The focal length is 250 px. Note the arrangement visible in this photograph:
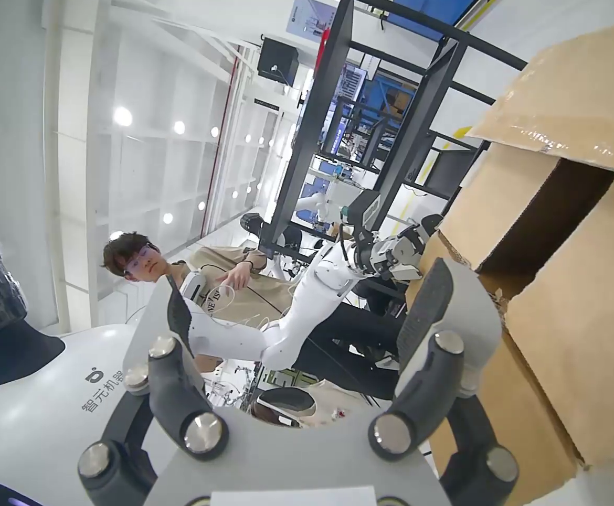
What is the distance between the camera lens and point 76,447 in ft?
0.851

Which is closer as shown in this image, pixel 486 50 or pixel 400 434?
pixel 400 434

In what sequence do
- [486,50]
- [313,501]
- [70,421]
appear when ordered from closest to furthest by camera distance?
[313,501] < [70,421] < [486,50]

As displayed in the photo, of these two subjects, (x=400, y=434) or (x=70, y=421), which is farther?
(x=70, y=421)

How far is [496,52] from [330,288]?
0.772 m

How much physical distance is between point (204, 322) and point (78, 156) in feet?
16.641

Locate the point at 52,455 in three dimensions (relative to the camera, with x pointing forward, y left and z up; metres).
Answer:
(0.246, 0.269, -0.215)

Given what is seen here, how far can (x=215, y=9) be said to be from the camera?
316.5cm

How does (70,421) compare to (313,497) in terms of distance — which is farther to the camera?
(70,421)

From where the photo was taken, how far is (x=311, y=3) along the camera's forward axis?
293.8 centimetres

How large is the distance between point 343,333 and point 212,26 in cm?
433.4

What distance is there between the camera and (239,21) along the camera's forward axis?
3187 millimetres

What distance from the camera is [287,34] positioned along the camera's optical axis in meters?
3.168

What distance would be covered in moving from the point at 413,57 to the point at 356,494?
13.299ft

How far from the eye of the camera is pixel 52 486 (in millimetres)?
231

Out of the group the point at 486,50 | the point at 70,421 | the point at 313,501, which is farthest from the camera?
the point at 486,50

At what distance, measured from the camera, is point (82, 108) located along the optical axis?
147.35 inches

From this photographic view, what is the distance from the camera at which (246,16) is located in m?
3.147

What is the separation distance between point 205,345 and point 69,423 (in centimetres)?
31.7

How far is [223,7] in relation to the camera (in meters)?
3.141

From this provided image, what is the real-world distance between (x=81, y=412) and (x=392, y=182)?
868 mm

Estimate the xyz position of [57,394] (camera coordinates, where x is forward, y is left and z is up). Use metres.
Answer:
(0.294, 0.302, -0.173)

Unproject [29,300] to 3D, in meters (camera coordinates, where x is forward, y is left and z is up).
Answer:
(3.954, 4.540, -0.794)
